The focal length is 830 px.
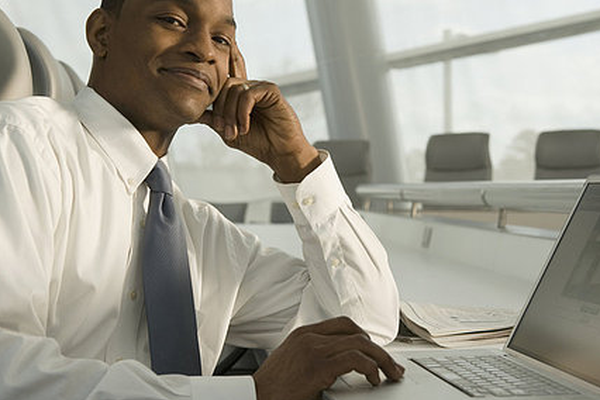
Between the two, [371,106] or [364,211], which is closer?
[364,211]

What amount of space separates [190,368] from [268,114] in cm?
50

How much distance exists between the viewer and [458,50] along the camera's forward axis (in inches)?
343

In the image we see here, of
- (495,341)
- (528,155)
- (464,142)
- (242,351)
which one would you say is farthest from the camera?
(528,155)

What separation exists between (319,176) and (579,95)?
7.16 meters

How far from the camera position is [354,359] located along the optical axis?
102cm

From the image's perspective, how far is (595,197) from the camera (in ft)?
3.90

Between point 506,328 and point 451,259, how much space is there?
1.47 metres

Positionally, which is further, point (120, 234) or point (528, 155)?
point (528, 155)

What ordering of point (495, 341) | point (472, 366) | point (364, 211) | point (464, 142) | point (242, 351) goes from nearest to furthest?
point (472, 366) < point (495, 341) < point (242, 351) < point (364, 211) < point (464, 142)

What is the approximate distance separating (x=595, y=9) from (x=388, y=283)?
7267 millimetres

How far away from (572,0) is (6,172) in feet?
25.8

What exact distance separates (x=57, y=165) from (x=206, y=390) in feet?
1.32

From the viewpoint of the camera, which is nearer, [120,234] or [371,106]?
[120,234]

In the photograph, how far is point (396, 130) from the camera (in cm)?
909

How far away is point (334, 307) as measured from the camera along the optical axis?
4.95 ft

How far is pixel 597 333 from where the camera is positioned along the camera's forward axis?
97 centimetres

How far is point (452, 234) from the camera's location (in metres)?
2.90

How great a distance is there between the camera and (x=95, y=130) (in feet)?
4.25

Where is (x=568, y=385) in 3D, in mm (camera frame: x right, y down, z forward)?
(318, 220, 984)

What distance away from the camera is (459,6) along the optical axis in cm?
865

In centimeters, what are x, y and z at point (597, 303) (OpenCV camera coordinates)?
(37, 13, 101)

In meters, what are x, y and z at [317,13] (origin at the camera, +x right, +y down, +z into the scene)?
(0.19, -2.04, 9.03)
